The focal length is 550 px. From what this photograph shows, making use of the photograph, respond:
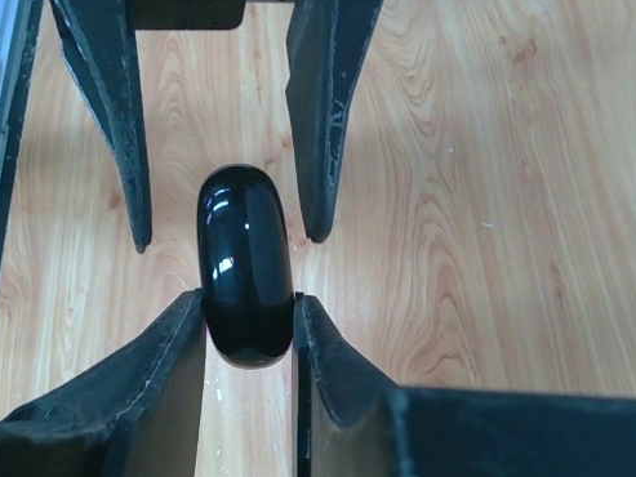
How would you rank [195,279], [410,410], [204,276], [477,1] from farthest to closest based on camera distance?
[477,1] → [195,279] → [204,276] → [410,410]

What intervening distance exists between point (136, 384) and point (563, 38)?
0.444 meters

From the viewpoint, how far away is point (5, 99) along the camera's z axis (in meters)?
0.556

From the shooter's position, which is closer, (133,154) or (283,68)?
(133,154)

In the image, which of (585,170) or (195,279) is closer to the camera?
(585,170)

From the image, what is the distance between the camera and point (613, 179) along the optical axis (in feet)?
1.263

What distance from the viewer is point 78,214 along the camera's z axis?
47.5 cm

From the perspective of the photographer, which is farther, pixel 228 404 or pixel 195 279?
pixel 195 279

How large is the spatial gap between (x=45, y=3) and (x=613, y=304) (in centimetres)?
62.8

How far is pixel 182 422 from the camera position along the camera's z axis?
10.9 centimetres

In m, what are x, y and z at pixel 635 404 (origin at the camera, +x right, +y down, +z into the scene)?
(0.019, 0.010, 0.035)

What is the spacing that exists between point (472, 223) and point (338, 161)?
0.259m

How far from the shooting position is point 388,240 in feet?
1.321

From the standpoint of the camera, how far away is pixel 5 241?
19.01 inches

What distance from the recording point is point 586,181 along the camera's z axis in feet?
1.273

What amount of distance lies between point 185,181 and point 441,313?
0.235m

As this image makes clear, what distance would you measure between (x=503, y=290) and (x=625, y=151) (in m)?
0.126

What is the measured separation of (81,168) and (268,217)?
41.9cm

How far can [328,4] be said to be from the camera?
13.9 cm

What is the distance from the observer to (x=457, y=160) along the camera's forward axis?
41.4 cm

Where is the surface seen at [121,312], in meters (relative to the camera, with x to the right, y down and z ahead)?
(-0.157, 0.059, 0.428)

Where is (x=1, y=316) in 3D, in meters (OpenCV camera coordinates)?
(-0.273, 0.068, 0.452)

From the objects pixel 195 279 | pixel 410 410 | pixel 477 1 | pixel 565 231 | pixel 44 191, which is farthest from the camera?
pixel 44 191
